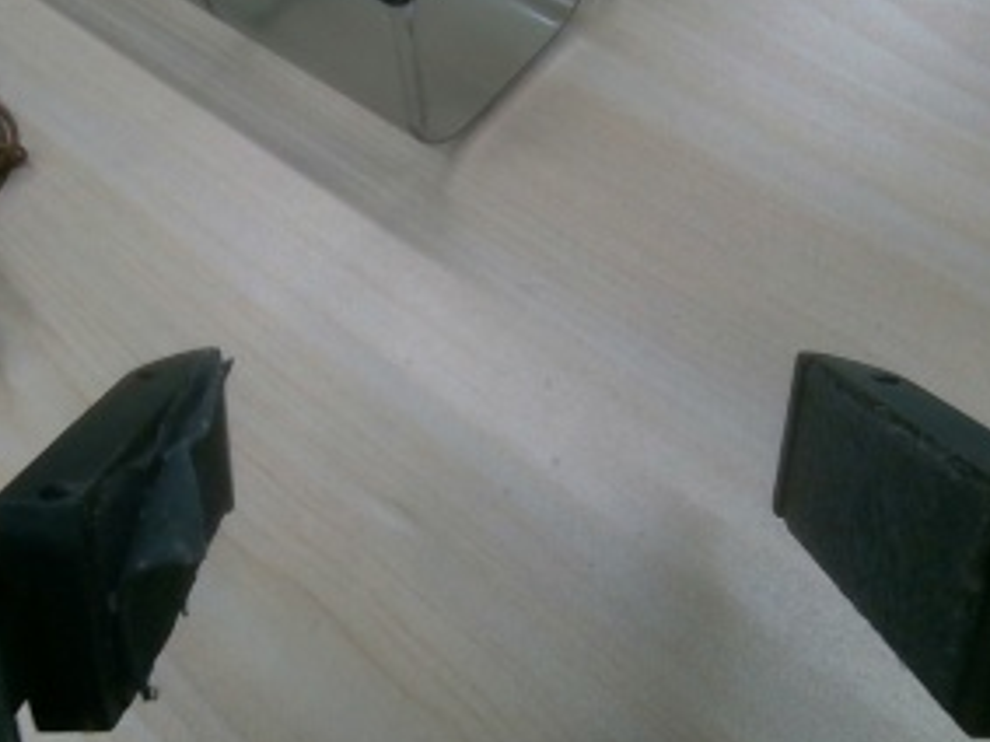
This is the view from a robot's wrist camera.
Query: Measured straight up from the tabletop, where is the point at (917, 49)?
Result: Roughly 0.0 inches.
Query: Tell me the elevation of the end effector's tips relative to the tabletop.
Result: Roughly 1.0 inches.
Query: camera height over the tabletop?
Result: Roughly 5.2 inches.
